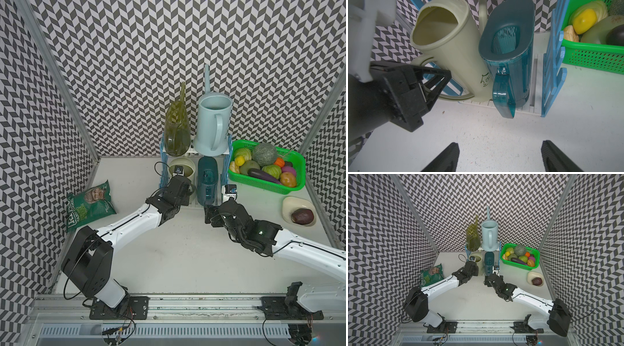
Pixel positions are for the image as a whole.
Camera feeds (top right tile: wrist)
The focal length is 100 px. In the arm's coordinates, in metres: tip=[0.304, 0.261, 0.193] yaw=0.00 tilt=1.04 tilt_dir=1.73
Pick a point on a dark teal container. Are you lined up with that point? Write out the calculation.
Dark teal container: at (510, 59)
Going straight down, the gripper lands at: (512, 149)
Gap right in the picture: about 0.025 m (measured in the arm's xy plane; from this camera angle, the point appears left of the landing spot)
Gap up in the picture: about 0.097 m
Picture right, in the arm's axes = (cos(yaw), sin(yaw)) = (cos(0.00), sin(0.00)) = (1.000, 0.000)
Picture up, in the arm's axes = (-sin(yaw), cos(yaw)) = (0.000, 1.000)
Move = gap right * picture right + gap up * picture up = 0.025 * (1.000, 0.000) + 0.097 * (0.000, 1.000) = (0.025, 0.097) m
Goal = tip + move = (0.304, 0.261) + (0.025, 0.097) = (0.329, 0.358) m
Length of the move = sqrt(0.025^2 + 0.097^2) = 0.100 m
Lined up (within 0.02 m)? 0.100 >= 0.02, so no
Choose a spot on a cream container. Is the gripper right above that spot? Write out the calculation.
Cream container: at (455, 52)
Going straight down, the gripper lands at: (512, 149)
Gap right in the picture: about -0.063 m
Gap up in the picture: about 0.128 m
Picture right, in the arm's axes = (cos(yaw), sin(yaw)) = (cos(0.00), sin(0.00)) = (1.000, 0.000)
Picture up, in the arm's axes = (-sin(yaw), cos(yaw)) = (0.000, 1.000)
Move = gap right * picture right + gap up * picture up = -0.063 * (1.000, 0.000) + 0.128 * (0.000, 1.000) = (-0.063, 0.128) m
Goal = tip + move = (0.304, 0.261) + (-0.063, 0.128) = (0.241, 0.389) m
Length of the move = sqrt((-0.063)^2 + 0.128^2) = 0.143 m
Lined up (within 0.02 m)? 0.143 >= 0.02, so no
